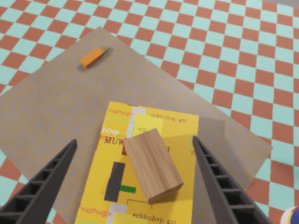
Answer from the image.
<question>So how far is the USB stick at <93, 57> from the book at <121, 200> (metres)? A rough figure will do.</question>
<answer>~0.23 m</answer>
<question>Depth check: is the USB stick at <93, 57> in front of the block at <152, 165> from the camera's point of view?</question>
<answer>no</answer>
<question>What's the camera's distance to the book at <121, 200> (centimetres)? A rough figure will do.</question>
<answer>~26 cm</answer>
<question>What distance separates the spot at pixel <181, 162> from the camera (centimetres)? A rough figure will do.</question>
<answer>~28 cm</answer>
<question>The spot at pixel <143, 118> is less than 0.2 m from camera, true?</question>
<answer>no</answer>
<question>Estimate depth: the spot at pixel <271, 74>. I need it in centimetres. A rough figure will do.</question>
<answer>~39 cm</answer>
